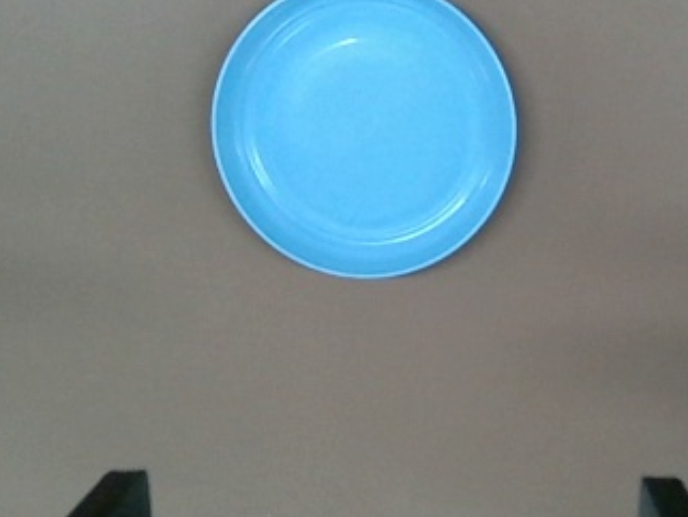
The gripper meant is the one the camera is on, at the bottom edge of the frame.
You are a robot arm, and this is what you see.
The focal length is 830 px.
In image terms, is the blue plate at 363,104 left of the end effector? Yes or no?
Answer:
Yes
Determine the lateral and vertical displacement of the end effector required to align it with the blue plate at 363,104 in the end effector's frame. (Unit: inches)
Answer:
1.9 inches left and 2.9 inches up
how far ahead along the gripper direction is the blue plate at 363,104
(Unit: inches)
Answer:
15.8 inches
